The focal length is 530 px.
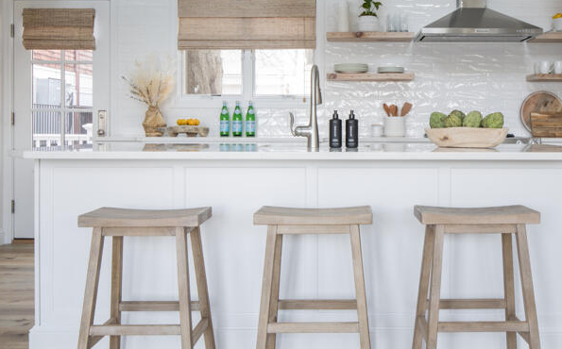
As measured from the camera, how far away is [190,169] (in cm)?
244

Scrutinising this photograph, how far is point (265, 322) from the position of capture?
1.99 m

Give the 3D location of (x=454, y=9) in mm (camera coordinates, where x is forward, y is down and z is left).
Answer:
(4499, -1458, -1535)

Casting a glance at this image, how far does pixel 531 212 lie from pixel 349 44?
3.02 metres

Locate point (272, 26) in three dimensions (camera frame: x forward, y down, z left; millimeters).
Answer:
(4686, -1314, 70)

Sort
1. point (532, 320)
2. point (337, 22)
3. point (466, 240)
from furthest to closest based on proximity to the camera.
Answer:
point (337, 22) → point (466, 240) → point (532, 320)

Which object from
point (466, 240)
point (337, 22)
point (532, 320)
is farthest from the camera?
point (337, 22)

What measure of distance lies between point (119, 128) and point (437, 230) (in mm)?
3644

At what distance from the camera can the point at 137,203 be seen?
2.48 meters

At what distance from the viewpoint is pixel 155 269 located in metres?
2.47

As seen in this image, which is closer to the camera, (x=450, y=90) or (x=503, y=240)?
(x=503, y=240)

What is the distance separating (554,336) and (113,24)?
4.26m

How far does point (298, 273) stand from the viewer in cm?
242

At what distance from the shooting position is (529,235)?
231 centimetres

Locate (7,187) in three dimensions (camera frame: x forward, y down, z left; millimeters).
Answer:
(4964, 105, 2397)

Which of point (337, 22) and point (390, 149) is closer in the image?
point (390, 149)

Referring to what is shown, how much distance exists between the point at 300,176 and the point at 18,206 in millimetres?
3550

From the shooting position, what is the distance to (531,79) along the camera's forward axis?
172 inches

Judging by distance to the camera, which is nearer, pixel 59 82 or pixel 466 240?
pixel 466 240

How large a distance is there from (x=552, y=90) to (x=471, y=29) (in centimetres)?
122

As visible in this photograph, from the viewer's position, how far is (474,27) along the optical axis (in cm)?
382

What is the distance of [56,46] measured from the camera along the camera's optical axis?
16.0 feet

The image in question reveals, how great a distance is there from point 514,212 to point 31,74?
443cm
